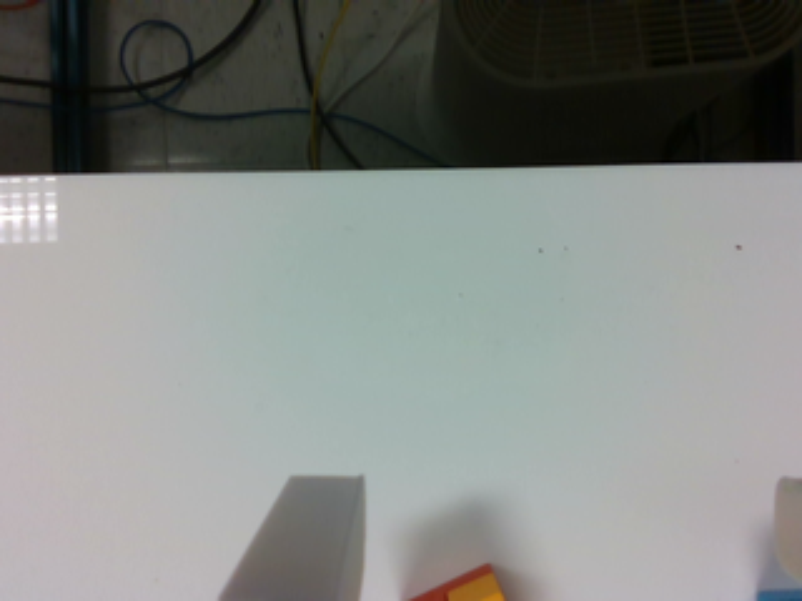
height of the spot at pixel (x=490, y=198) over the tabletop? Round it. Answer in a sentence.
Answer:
Its height is 0 centimetres.
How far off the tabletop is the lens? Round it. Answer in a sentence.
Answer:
It's 31 centimetres up.
